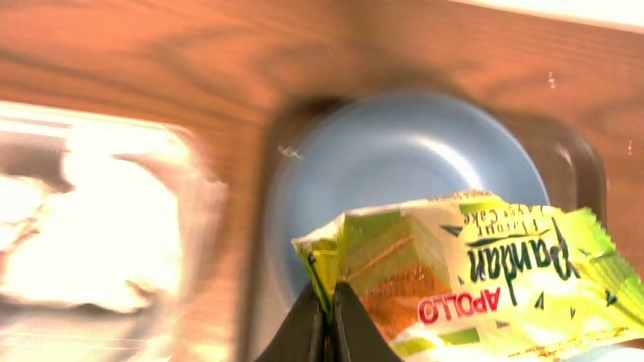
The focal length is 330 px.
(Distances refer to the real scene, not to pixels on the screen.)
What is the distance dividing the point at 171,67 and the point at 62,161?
11.6cm

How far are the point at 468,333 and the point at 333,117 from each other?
8.72 inches

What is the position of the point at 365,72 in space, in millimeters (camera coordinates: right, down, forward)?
(37, -99, 295)

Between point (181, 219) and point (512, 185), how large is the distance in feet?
0.851

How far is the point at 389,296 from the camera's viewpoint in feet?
0.308

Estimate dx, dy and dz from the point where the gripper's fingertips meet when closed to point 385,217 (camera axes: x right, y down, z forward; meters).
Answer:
(0.020, -0.023, 0.007)

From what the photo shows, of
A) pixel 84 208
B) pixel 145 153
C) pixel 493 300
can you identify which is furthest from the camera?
pixel 145 153

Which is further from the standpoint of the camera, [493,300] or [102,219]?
[102,219]

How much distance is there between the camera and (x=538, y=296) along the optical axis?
9.7cm

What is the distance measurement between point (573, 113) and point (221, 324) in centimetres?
36.7

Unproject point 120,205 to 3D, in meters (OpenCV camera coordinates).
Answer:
(-0.153, 0.018, 0.243)

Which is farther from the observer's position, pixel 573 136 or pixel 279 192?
pixel 573 136

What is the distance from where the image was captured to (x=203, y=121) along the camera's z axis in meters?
0.277

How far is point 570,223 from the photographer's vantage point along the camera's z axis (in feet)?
0.345

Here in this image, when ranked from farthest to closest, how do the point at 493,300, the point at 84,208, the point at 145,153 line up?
1. the point at 145,153
2. the point at 84,208
3. the point at 493,300

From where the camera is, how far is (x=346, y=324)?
6.4 centimetres

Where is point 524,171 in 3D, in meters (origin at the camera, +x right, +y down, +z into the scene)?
(0.148, -0.008, 0.240)

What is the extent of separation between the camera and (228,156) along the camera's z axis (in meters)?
0.275

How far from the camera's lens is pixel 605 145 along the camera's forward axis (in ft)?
1.004

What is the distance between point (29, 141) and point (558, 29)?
0.487m

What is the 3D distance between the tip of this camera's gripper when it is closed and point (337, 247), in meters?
0.015

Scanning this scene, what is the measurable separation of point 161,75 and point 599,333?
31.8 centimetres

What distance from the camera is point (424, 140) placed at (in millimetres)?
272

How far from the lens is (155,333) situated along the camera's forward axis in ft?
0.827

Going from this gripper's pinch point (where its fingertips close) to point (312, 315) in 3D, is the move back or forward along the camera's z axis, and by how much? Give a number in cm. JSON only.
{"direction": "back", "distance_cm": 2.3}

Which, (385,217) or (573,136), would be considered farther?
(573,136)

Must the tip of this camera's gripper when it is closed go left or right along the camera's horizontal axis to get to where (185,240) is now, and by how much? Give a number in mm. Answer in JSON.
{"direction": "left", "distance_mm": 109}
